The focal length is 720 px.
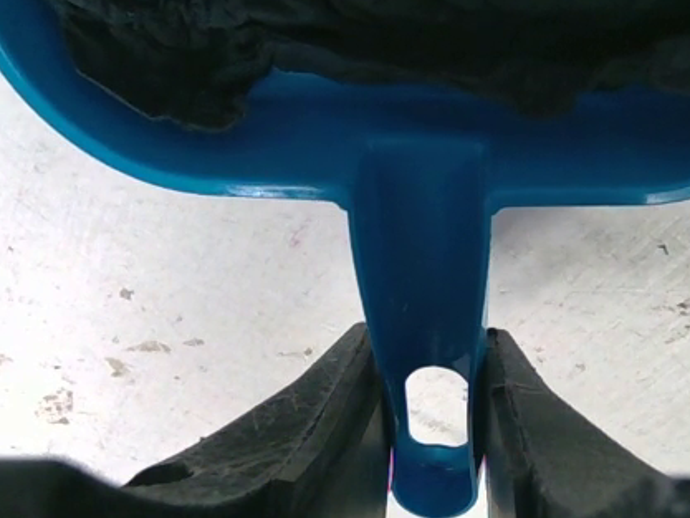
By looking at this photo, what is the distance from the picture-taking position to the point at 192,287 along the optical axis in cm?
19.6

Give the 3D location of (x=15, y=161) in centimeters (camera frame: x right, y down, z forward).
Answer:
(-7.5, -2.3, 17.9)

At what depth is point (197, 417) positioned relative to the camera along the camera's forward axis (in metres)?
0.234

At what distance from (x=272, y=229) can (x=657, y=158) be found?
0.334 ft

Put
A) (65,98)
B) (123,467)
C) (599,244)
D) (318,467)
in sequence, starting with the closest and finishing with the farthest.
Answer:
(318,467)
(65,98)
(599,244)
(123,467)

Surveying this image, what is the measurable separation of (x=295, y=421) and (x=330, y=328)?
0.101 m

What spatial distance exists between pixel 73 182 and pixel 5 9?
0.279ft

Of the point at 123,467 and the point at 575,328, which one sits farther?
the point at 123,467

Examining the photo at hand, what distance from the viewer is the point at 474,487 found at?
0.135 meters

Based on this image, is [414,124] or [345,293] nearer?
[414,124]

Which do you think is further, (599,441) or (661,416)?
(661,416)

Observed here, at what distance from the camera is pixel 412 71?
9.2 centimetres

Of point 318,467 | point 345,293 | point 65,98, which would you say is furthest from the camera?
point 345,293

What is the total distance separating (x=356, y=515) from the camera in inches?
3.89

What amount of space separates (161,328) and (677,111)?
0.505 ft

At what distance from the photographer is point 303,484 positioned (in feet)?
0.246

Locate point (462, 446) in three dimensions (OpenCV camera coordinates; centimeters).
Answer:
(2.3, 3.5, 13.4)

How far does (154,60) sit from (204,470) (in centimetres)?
5.5

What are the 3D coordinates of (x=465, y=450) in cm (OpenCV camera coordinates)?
(2.3, 3.6, 13.3)

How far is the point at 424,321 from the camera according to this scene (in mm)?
115

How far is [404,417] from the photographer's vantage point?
13.0cm

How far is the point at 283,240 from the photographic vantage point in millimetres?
178

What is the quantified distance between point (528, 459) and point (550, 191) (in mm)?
39
